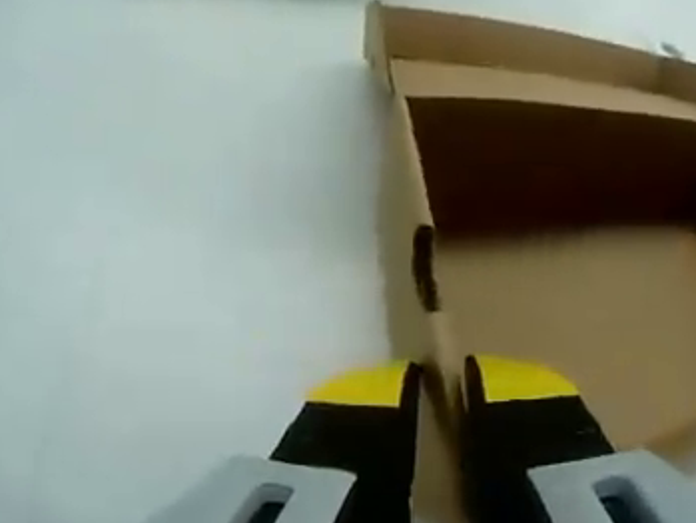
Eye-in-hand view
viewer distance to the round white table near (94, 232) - 22.0 centimeters
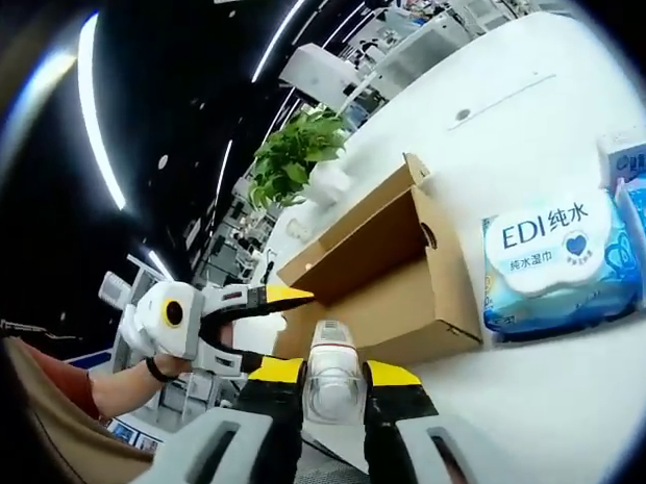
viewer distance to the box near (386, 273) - 32.0 centimeters
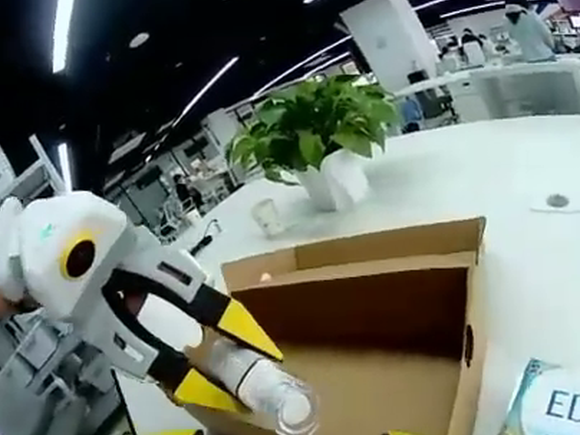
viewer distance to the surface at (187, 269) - 18.6 centimeters
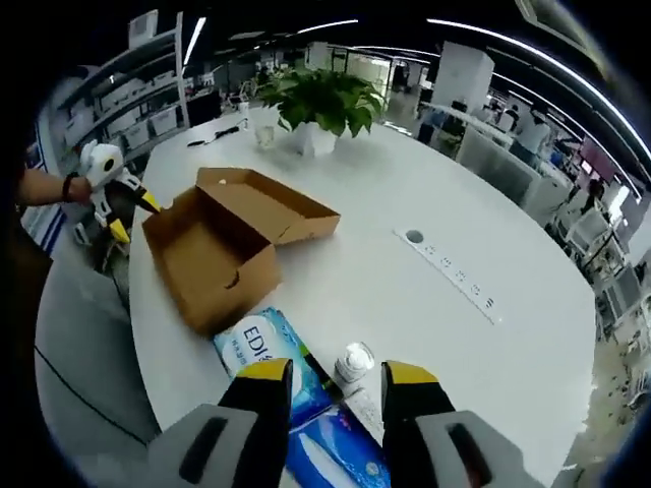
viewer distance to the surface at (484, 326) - 30.8 centimeters
